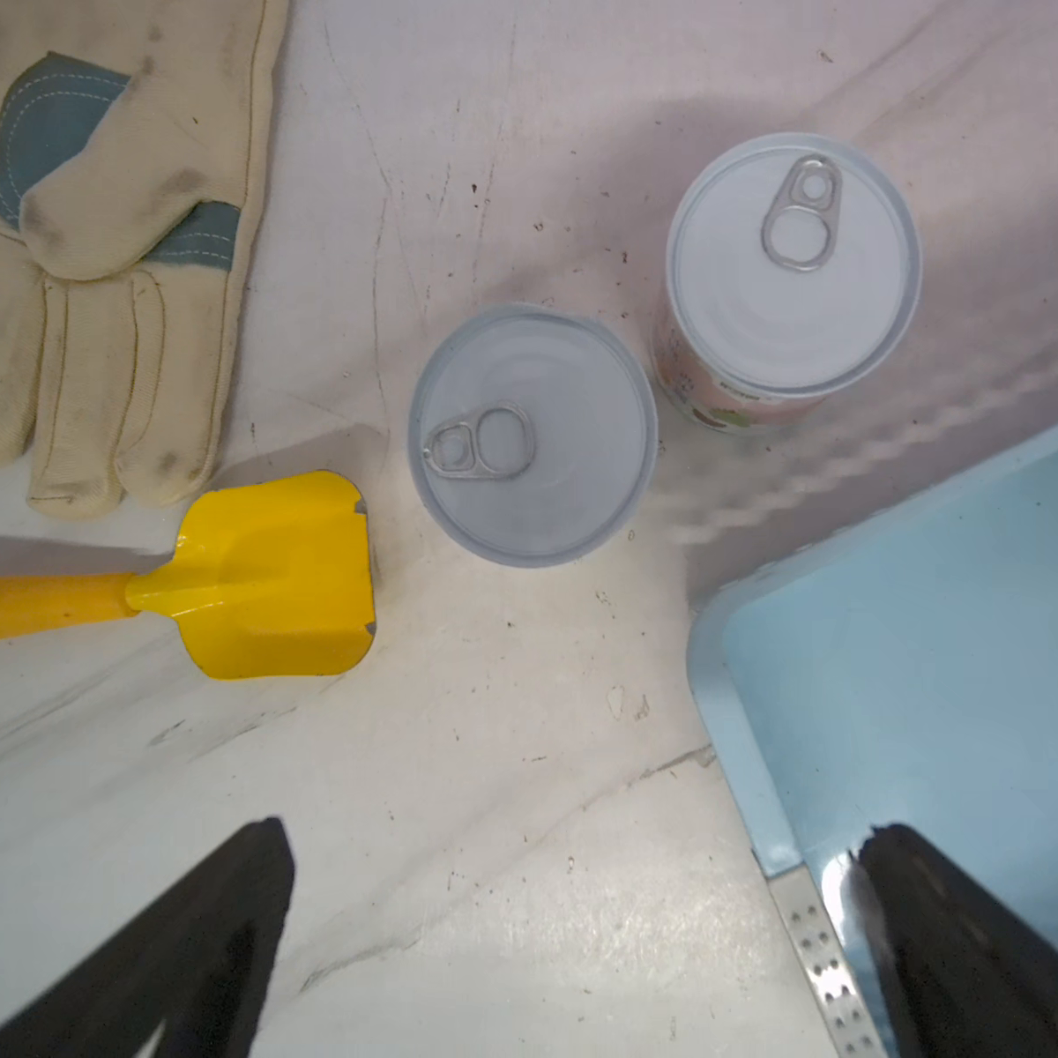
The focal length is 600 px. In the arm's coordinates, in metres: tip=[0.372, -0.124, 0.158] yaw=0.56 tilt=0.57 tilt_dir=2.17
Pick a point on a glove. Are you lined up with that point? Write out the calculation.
Glove: at (64, 284)
Where the gripper would land: (594, 698)
Error right in the picture ≈ -0.206 m
Error up in the picture ≈ 0.153 m
Picture right, in the arm's axes = (cos(yaw), sin(yaw)) = (cos(0.56), sin(0.56)) = (0.847, 0.531)
Picture up, in the arm's axes = (-sin(yaw), cos(yaw)) = (-0.531, 0.847)
Move = error right × picture right + error up × picture up = -0.206 × (0.847, 0.531) + 0.153 × (-0.531, 0.847) = (-0.256, 0.020) m
New position = tip + move = (0.372, -0.124) + (-0.256, 0.020) = (0.116, -0.104) m
Distance to move = √((-0.256)² + 0.020²) = 0.257 m
Lined up (within 0.02 m)? 0.257 ≥ 0.02, so no
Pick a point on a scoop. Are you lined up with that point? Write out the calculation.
Scoop: at (264, 585)
Where the gripper would land: (594, 698)
Error right in the picture ≈ -0.129 m
Error up in the picture ≈ 0.042 m
Picture right, in the arm's axes = (cos(yaw), sin(yaw)) = (cos(0.56), sin(0.56)) = (0.847, 0.531)
Picture up, in the arm's axes = (-sin(yaw), cos(yaw)) = (-0.531, 0.847)
Move = error right × picture right + error up × picture up = -0.129 × (0.847, 0.531) + 0.042 × (-0.531, 0.847) = (-0.132, -0.033) m
New position = tip + move = (0.372, -0.124) + (-0.132, -0.033) = (0.240, -0.157) m
Distance to move = √((-0.132)² + (-0.033)²) = 0.136 m
Lined up (within 0.02 m)? 0.136 ≥ 0.02, so no
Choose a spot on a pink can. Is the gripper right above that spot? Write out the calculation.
Pink can: at (793, 244)
Where the gripper would land: (594, 698)
Error right in the picture ≈ 0.062 m
Error up in the picture ≈ 0.135 m
Picture right, in the arm's axes = (cos(yaw), sin(yaw)) = (cos(0.56), sin(0.56)) = (0.847, 0.531)
Picture up, in the arm's axes = (-sin(yaw), cos(yaw)) = (-0.531, 0.847)
Move = error right × picture right + error up × picture up = 0.062 × (0.847, 0.531) + 0.135 × (-0.531, 0.847) = (-0.019, 0.147) m
New position = tip + move = (0.372, -0.124) + (-0.019, 0.147) = (0.353, 0.023) m
Distance to move = √((-0.019)² + 0.147²) = 0.148 m
Lined up (within 0.02 m)? 0.148 ≥ 0.02, so no
